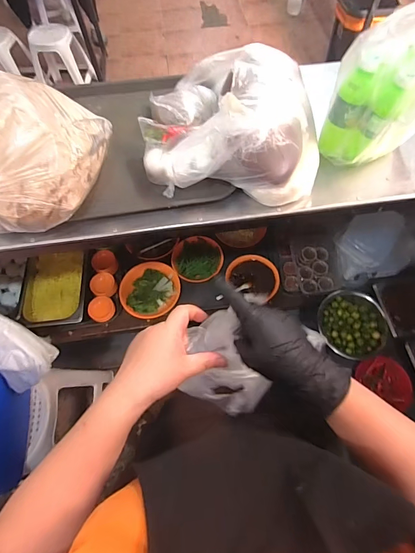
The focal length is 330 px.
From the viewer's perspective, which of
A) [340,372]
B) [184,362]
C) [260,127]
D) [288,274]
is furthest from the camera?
[288,274]

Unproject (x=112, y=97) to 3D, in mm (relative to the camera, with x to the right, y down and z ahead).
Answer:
(-206, -390, 701)

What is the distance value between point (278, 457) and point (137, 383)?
6.38 inches

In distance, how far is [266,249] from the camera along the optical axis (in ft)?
3.478

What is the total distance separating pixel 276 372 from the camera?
1.224 feet

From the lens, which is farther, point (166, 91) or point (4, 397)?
point (4, 397)

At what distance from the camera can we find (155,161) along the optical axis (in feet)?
1.832

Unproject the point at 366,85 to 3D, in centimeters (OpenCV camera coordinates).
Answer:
(24.5, -29.4, 48.0)

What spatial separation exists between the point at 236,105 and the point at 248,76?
56 mm

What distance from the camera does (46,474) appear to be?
14.03 inches

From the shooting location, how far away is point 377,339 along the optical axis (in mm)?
925

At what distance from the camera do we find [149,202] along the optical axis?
575mm

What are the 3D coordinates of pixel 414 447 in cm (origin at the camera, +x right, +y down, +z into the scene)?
(20.5, 16.7, 33.6)

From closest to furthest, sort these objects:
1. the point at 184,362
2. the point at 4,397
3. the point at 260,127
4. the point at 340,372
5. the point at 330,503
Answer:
the point at 330,503 < the point at 340,372 < the point at 184,362 < the point at 260,127 < the point at 4,397

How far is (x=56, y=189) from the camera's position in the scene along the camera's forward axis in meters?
0.466

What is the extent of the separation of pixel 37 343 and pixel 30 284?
0.891 feet

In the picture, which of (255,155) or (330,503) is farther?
(255,155)

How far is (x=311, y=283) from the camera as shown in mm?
944

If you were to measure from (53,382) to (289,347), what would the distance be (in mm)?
880

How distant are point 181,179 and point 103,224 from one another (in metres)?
0.154

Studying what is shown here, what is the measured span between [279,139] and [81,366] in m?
0.936

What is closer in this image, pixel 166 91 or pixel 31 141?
pixel 31 141

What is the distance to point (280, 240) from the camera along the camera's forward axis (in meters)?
1.043
